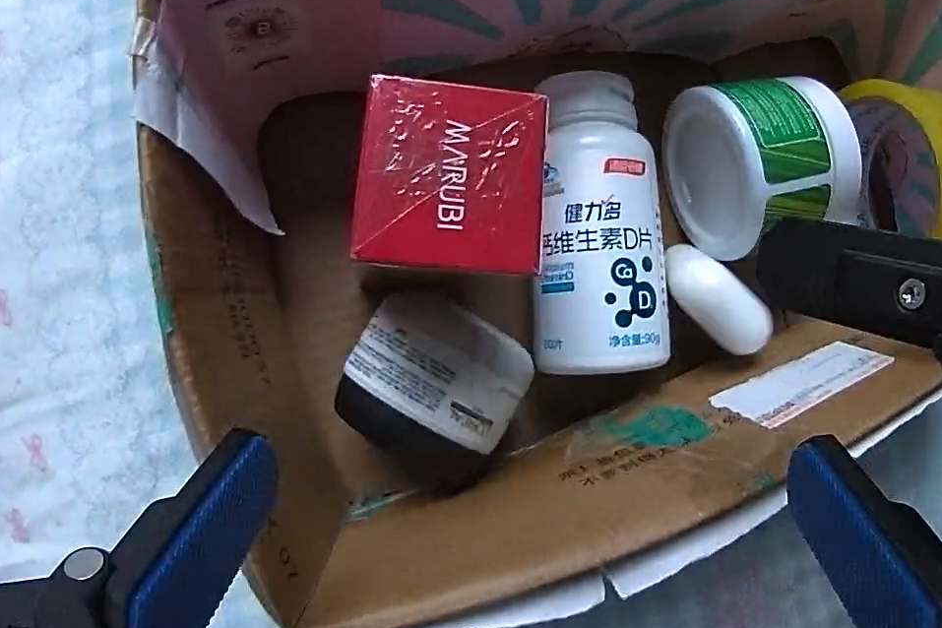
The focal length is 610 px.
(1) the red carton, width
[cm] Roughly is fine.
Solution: 4 centimeters
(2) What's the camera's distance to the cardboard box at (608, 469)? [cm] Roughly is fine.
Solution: 17 centimeters
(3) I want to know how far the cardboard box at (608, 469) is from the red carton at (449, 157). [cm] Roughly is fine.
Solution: 11 centimeters
